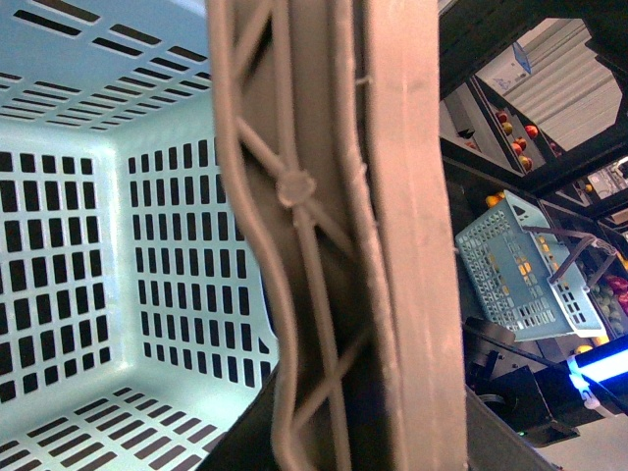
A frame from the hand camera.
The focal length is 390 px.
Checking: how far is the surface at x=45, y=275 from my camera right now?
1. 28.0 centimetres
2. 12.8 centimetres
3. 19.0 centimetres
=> 1.
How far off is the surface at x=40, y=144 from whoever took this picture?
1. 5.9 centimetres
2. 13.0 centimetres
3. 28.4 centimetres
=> 3.
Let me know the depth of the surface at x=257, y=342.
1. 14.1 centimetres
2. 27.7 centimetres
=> 2.
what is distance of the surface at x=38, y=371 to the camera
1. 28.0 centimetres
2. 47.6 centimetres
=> 1.
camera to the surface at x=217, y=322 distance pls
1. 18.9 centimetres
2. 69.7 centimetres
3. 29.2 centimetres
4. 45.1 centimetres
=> 3.
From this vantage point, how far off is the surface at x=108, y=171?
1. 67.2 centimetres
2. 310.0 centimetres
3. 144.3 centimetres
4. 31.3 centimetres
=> 4.
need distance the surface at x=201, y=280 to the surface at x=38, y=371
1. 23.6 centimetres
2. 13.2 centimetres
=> 2.
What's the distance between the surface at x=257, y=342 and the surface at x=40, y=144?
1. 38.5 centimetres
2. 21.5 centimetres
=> 2.
